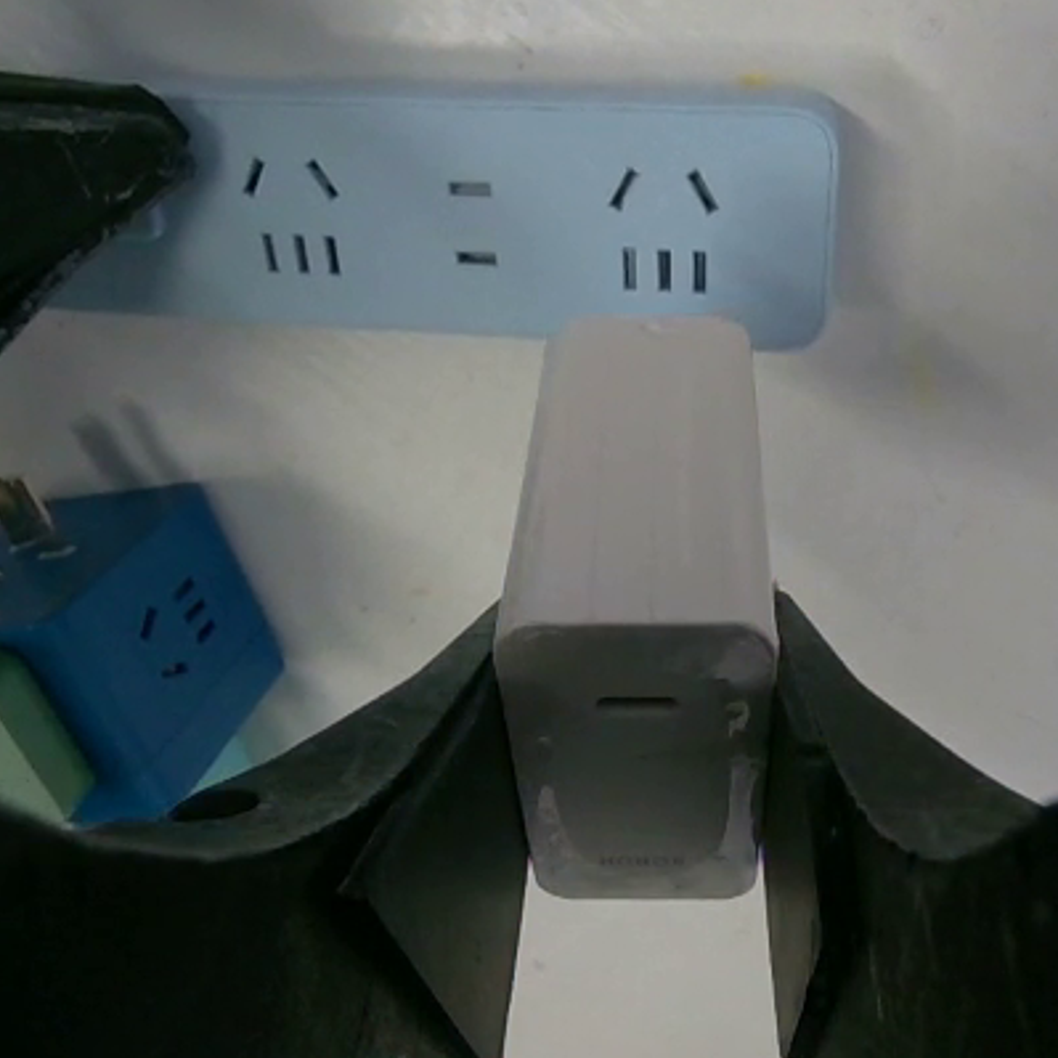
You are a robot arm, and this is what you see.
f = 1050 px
Query: If a cord tied at the lens exactly reached the white plug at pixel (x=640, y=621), would it be too short for the pale blue power strip?
Result: yes
Query: Sliding a ruler held flat across the picture from its bottom edge upward, which of the pale blue power strip or the white plug does the ruler reach first?
Result: the white plug
Query: If a robot sorting these two by position mixed up its rule and ordered them left-to-right instead of right-to-left, which comes first, the white plug or the pale blue power strip?
Result: the pale blue power strip
Query: If objects were handed over in order from the top of the image to the bottom, which of the pale blue power strip or the white plug would be handed over last?
Result: the white plug
Query: If a line-scan sensor read this frame column by column starting from the left edge, which would it capture first, the pale blue power strip or the white plug?
Result: the pale blue power strip
